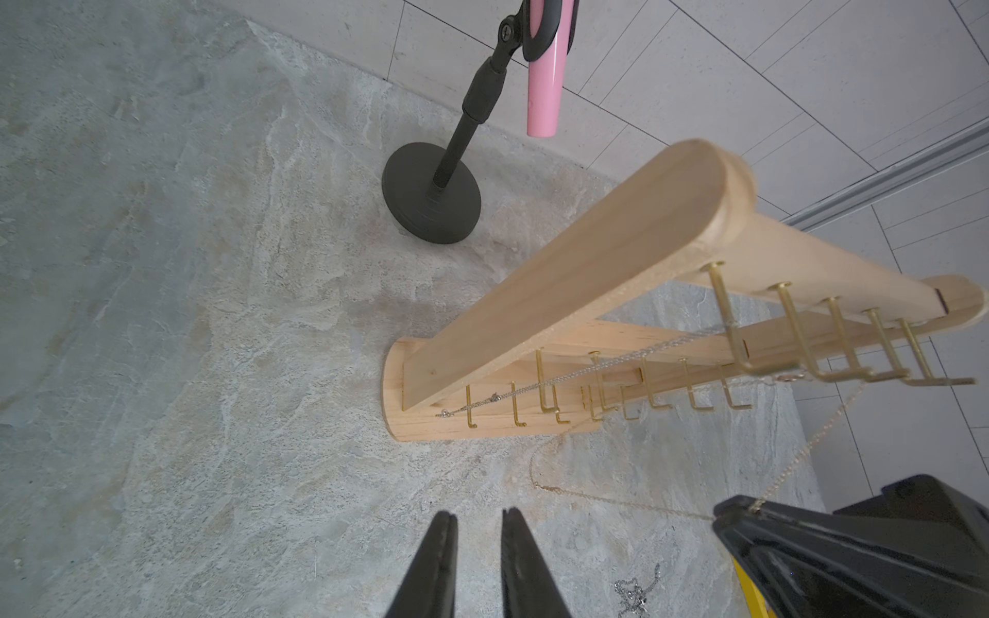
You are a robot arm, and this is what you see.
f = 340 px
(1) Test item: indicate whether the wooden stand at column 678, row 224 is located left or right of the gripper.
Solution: Right.
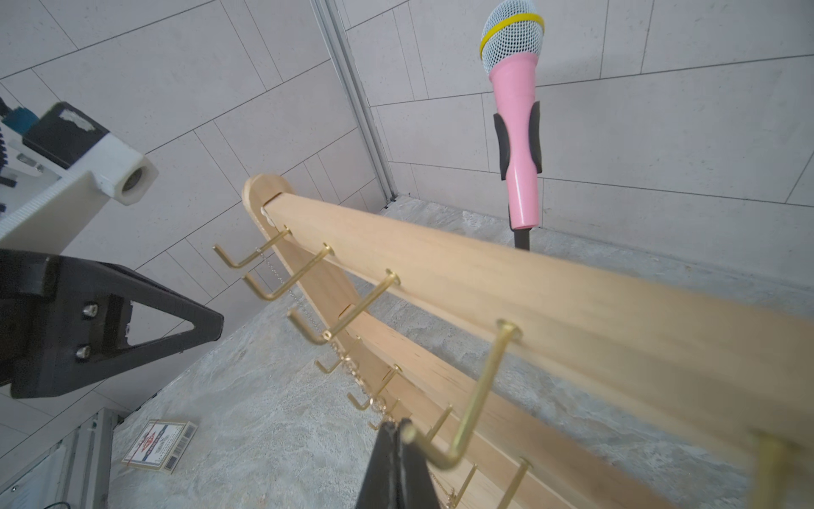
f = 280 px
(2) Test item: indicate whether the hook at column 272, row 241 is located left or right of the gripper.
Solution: Left.
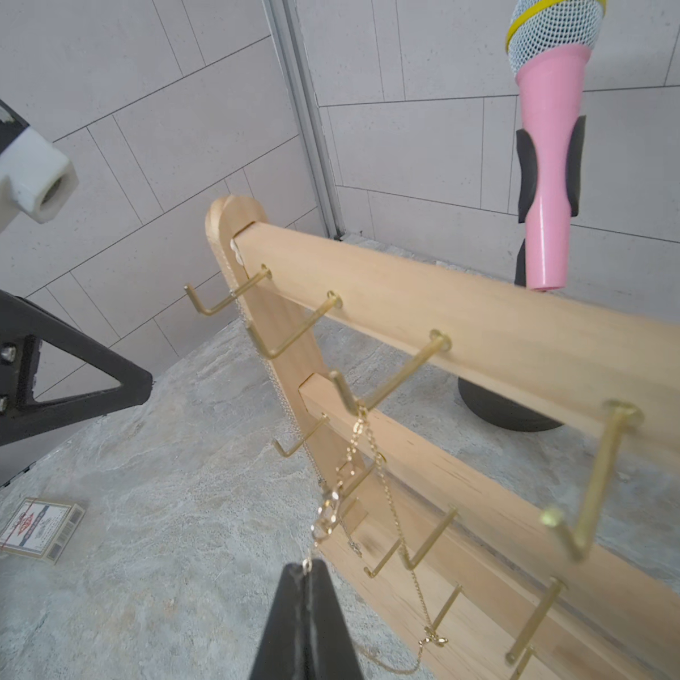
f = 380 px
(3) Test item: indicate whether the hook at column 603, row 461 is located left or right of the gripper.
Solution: Right.
